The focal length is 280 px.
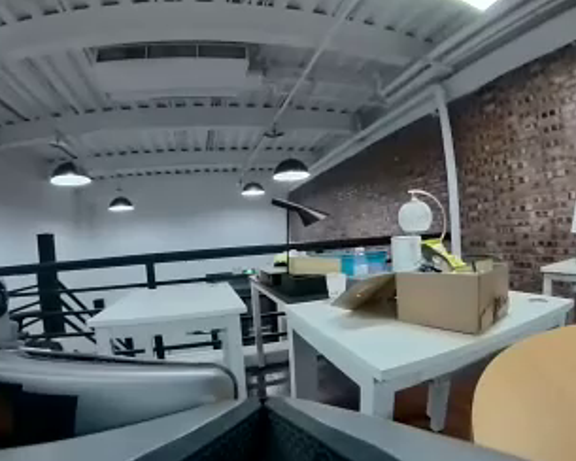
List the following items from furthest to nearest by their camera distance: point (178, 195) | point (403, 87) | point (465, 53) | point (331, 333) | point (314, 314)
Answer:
1. point (178, 195)
2. point (403, 87)
3. point (465, 53)
4. point (314, 314)
5. point (331, 333)

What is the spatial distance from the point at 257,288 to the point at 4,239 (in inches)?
153.67

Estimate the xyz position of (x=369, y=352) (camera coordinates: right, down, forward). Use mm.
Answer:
(165, 240, 526)

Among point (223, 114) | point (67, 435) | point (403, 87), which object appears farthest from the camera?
point (223, 114)

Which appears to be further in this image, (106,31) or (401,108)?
(401,108)

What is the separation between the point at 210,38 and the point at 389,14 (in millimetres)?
1604

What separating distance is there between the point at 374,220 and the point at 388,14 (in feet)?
8.72

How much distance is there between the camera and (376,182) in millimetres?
4071

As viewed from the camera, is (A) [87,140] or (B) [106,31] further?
(A) [87,140]

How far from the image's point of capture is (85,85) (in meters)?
2.64

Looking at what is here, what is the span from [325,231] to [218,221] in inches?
83.76

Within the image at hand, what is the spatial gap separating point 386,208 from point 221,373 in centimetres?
405.8

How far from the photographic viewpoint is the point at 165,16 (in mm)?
1802

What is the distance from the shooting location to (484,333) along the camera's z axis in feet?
1.79

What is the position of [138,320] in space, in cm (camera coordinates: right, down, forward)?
(-53.1, 31.5, 89.4)

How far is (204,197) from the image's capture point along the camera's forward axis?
5.22m

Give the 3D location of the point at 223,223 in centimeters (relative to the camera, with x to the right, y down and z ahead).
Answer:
(-121.7, -13.6, 529.8)

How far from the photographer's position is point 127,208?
4.70 metres

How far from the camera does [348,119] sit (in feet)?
14.11

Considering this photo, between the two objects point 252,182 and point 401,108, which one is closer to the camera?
point 401,108

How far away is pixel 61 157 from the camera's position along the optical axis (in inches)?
167.90

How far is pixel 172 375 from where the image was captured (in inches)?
3.44

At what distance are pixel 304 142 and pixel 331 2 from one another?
3228 millimetres
